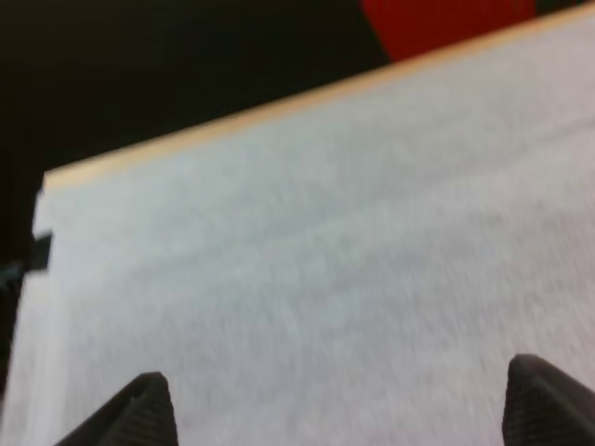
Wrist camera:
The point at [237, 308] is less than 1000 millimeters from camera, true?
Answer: Yep
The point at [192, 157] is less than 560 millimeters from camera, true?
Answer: Nope
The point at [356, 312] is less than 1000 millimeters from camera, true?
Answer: Yep
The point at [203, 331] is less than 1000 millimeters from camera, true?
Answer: Yep
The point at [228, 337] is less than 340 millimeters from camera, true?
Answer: Nope
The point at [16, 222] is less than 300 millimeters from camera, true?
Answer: Nope
